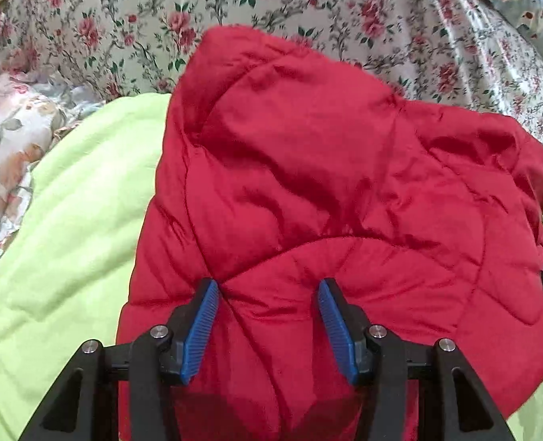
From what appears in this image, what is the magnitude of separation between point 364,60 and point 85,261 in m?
0.37

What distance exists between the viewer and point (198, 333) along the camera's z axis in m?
0.08

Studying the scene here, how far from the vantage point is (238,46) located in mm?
128

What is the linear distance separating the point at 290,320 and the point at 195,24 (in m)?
0.30

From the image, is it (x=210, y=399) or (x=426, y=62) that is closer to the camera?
(x=210, y=399)

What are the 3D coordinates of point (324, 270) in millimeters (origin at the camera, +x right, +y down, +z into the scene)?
(25, 24, 115)

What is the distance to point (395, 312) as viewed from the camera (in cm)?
10.4

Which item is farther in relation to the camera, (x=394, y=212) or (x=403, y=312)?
(x=394, y=212)

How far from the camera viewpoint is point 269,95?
127 millimetres

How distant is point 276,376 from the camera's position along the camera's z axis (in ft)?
0.30

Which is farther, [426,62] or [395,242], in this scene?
[426,62]

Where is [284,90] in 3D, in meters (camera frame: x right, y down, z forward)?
(0.008, -0.074, 0.128)

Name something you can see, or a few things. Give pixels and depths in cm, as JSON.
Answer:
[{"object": "lime-green blanket", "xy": [70, 231], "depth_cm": 17.5}]

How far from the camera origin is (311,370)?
0.10 metres

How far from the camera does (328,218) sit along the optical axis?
0.12m

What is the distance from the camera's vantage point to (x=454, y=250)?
11.7cm

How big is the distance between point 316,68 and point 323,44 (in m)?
0.15

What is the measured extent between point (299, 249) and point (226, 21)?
10.33 inches
